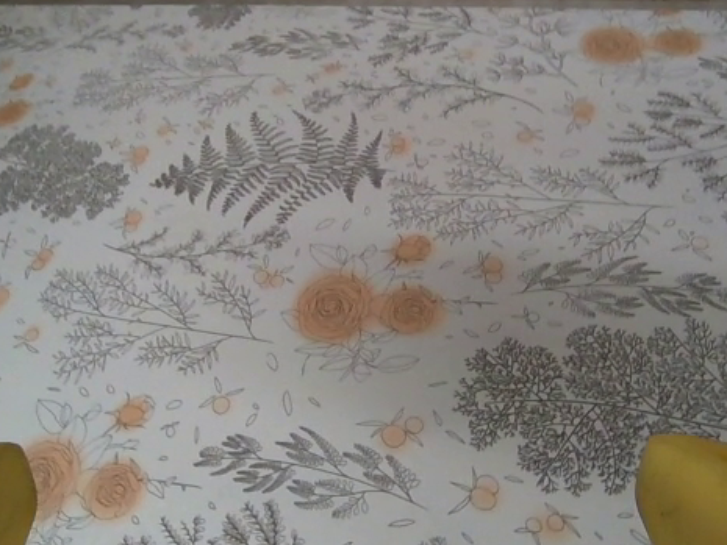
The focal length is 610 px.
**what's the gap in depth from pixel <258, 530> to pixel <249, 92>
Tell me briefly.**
Around 16.1 cm, I think.

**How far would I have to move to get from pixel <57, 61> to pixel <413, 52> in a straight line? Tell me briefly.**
I'd say 30.6 cm.

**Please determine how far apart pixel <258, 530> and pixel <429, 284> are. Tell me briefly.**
roughly 14.9 cm

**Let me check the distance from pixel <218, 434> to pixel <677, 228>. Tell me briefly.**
I'd say 26.5 cm.

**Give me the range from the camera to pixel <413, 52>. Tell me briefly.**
I'd say 44.1 cm.

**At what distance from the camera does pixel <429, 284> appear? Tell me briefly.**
Somewhere near 33.7 cm.

